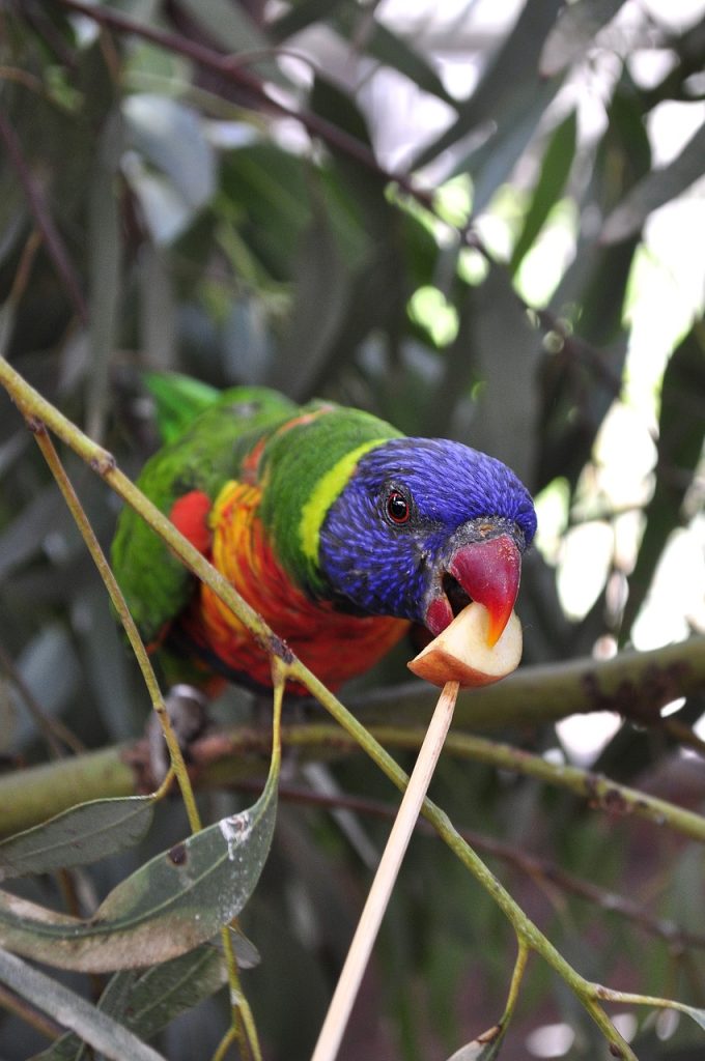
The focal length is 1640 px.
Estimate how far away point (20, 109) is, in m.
0.490
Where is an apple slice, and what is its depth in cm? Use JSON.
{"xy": [470, 651], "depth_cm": 34.2}
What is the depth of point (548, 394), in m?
0.557
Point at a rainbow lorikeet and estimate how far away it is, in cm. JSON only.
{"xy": [313, 533], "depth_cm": 41.6}
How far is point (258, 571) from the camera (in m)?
0.451
